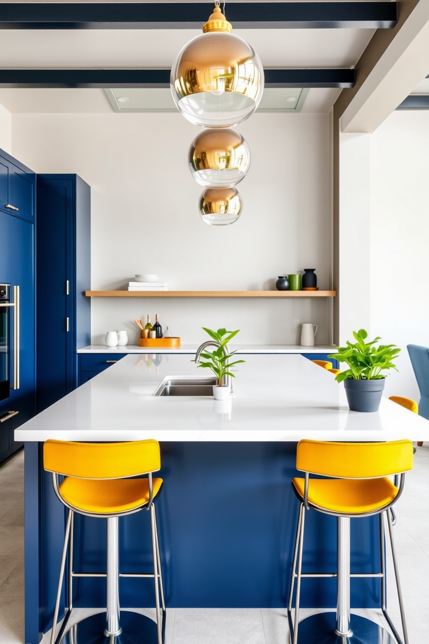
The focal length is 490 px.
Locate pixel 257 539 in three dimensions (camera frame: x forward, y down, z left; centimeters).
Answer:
(201, 90, -18)

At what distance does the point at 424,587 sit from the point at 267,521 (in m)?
0.87

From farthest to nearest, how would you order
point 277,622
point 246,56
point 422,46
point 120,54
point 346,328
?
1. point 346,328
2. point 120,54
3. point 422,46
4. point 277,622
5. point 246,56

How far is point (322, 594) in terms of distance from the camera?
203 centimetres

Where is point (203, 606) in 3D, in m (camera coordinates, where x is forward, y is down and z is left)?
(2.03, 1.19, 0.05)

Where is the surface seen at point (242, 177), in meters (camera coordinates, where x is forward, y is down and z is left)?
(2.46, -0.73, -0.14)

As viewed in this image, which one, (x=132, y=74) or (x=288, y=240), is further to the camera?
(x=288, y=240)

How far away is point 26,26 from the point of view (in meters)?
3.21

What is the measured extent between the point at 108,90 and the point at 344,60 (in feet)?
6.93

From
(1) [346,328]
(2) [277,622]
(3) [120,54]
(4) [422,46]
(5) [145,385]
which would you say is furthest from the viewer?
(1) [346,328]

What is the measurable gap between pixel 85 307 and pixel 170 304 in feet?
2.92

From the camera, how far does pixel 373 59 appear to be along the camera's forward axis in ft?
11.7

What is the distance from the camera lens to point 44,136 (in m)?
5.15

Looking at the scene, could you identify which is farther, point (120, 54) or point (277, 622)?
point (120, 54)

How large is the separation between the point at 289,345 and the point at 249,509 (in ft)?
10.9

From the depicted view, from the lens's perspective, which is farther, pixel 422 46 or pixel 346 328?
pixel 346 328

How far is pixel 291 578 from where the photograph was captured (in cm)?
200

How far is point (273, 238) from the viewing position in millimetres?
5234

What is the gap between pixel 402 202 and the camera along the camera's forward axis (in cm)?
505

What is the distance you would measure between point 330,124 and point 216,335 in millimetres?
3681

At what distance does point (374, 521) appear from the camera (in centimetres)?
202

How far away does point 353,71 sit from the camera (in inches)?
161

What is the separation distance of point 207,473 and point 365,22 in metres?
2.92
